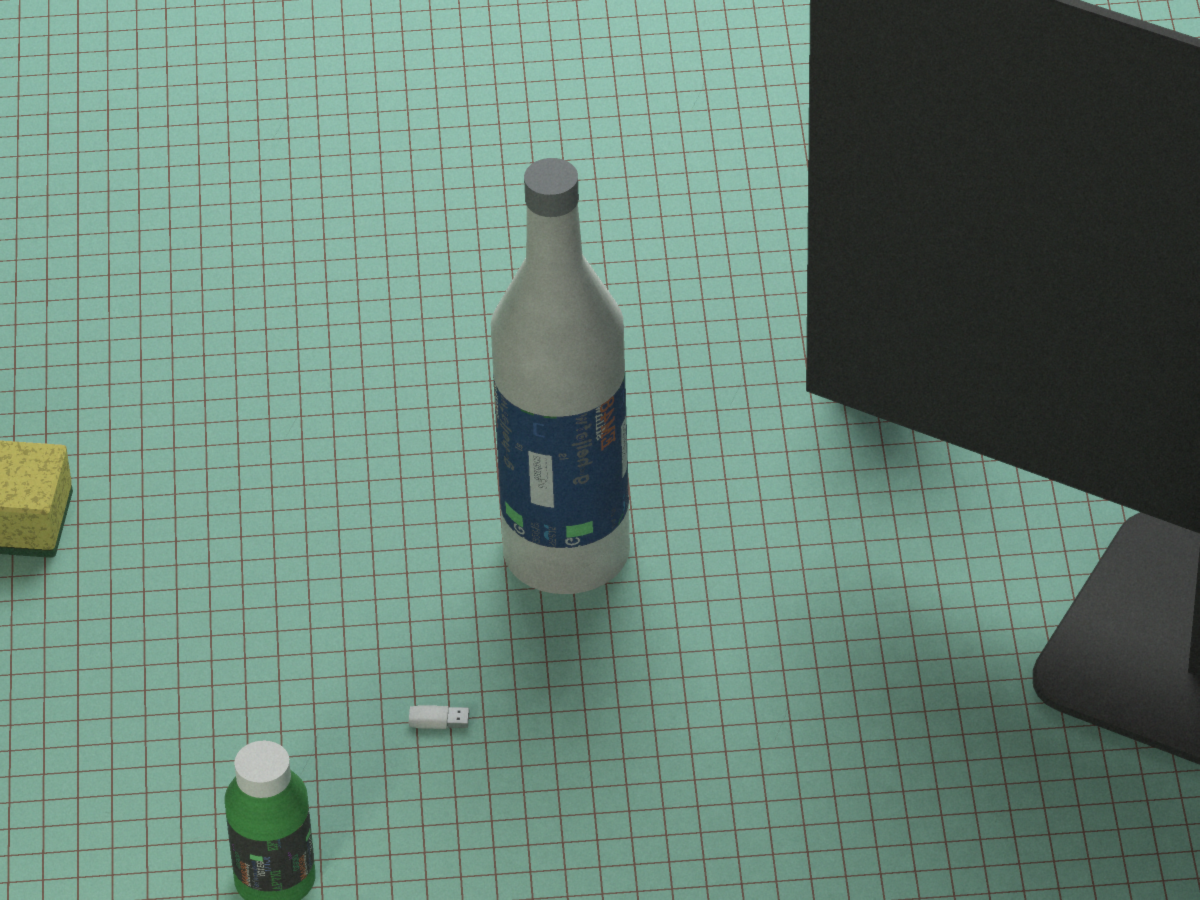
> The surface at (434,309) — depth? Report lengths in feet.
10.1
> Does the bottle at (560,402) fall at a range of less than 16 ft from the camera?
Yes
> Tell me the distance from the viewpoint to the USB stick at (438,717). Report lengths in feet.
9.3
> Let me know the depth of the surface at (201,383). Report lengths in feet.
10.0
